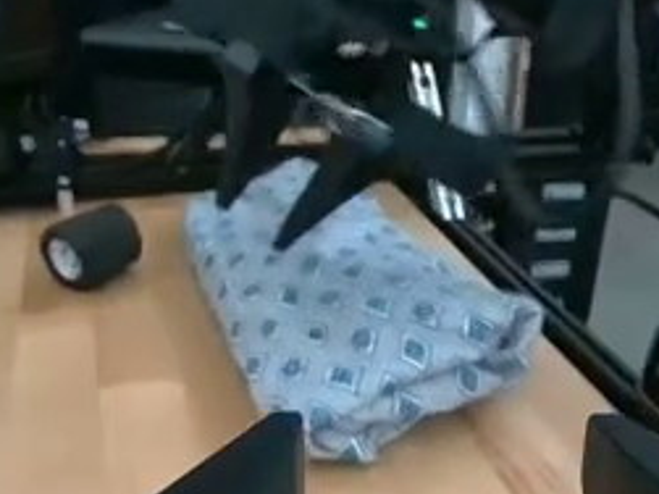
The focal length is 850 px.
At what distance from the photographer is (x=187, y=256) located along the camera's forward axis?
2.221 ft

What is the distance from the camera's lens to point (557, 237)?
0.984 meters

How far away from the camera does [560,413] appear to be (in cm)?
49.7

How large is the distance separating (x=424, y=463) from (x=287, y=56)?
8.76 inches

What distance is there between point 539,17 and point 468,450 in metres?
0.229

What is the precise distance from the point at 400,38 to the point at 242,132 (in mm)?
101

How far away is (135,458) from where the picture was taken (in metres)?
0.434

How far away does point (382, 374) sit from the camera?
435mm

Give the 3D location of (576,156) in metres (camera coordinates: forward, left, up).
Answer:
(0.953, -0.278, 0.101)

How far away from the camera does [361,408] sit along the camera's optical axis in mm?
424

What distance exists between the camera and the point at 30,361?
51.6cm

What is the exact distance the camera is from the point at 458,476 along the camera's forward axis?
43.6cm

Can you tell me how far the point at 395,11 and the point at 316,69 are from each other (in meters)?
0.060

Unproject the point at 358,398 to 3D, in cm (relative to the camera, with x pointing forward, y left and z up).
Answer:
(42.6, -1.5, -7.7)

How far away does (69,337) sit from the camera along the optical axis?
0.547 meters

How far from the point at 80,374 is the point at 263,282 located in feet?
0.403

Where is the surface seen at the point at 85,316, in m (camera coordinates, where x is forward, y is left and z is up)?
(0.574, 0.163, -0.048)

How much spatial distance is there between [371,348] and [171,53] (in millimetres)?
749
